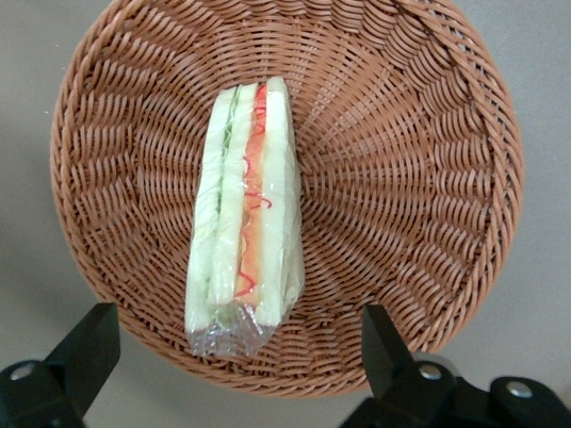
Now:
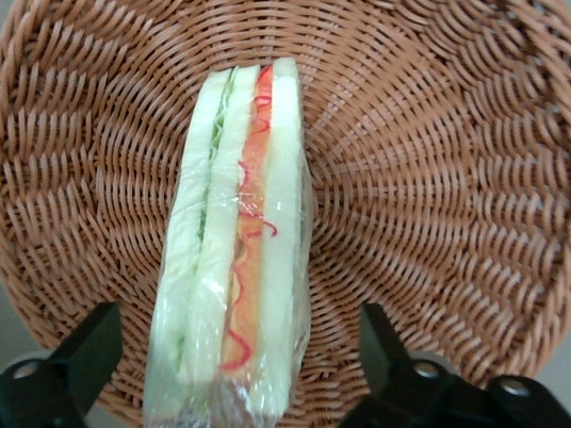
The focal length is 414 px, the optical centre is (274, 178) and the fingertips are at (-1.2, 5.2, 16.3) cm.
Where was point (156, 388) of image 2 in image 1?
[194, 310]
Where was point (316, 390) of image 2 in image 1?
[317, 335]
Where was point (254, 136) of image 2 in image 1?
[253, 138]
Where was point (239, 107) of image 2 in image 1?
[242, 116]
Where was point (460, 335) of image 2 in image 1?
[425, 285]
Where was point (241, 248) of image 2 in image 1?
[246, 217]
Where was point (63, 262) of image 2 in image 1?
[116, 241]
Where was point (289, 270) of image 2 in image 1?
[280, 230]
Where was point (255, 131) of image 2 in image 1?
[254, 134]
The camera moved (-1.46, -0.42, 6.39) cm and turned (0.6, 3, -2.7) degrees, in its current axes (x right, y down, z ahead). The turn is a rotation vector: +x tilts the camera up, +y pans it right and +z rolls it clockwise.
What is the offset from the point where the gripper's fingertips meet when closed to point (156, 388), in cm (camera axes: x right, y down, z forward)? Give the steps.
In image 1: (194, 310)
Lens distortion: small
Corrected for the turn = (194, 310) rotated by (-0.6, -3, 2.7) degrees = (165, 312)
Disparity in y = 312 - 388 = -76 px
Pixels from centre = 312 - 178 = 134 px
Depth = (focal length · move down - pixels from centre · move ahead) / disparity = (414 · (-0.42) - 134 · 6.39) / (-76) = (-173.88 - 856.26) / (-76) = -1030.14 / (-76) = 13.6 cm
Right of the camera = (x - centre x) · depth / focal length = (156 - 274) · 13.6 / 414 = -3.9 cm
Down from the camera = (y - centre y) · depth / focal length = (388 - 178) · 13.6 / 414 = 6.9 cm
From the fingertips = (right, down, depth) - fingertips = (-3.9, 6.9, 13.6) - (-1.2, 5.2, 16.3) = (-2.7, 1.7, -2.7) cm
Between the fingers? maybe
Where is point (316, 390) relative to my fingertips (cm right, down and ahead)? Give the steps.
In image 1: (317, 335)
Lens distortion: small
Corrected for the turn = (317, 335) rotated by (-0.6, -3, 2.7) degrees = (288, 341)
Disparity in y = 341 - 390 = -49 px
Pixels from centre = 341 - 178 = 163 px
Depth = (focal length · move down - pixels from centre · move ahead) / disparity = (414 · (-0.42) - 163 · 6.39) / (-49) = (-173.88 - 1041.57) / (-49) = -1215.45 / (-49) = 24.8 cm
Right of the camera = (x - centre x) · depth / focal length = (316 - 274) · 24.8 / 414 = 2.5 cm
Down from the camera = (y - centre y) · depth / focal length = (390 - 178) · 24.8 / 414 = 12.7 cm
From the fingertips = (right, down, depth) - fingertips = (2.5, 12.7, 24.8) - (-1.2, 5.2, 16.3) = (3.7, 7.5, 8.5) cm
Between the fingers? no
